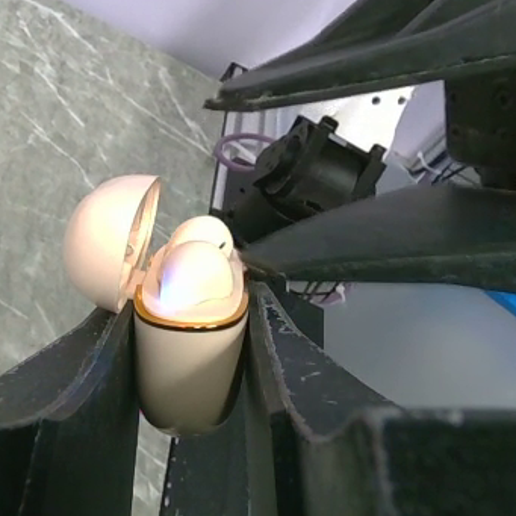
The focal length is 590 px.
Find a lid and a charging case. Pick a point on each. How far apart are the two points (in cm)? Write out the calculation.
Lid: pixel (111, 226), depth: about 10.9 cm
Charging case: pixel (188, 347), depth: about 10.6 cm
Gap across the image: about 2.6 cm
Depth gap = 10.9 - 10.6 = 0.3 cm
Straight-line distance = sqrt(gap across the image^2 + depth gap^2) = sqrt(2.6^2 + 0.3^2) = 2.6 cm
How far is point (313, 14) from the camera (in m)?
0.705
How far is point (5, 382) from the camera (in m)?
0.086
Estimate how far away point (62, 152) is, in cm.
52.7
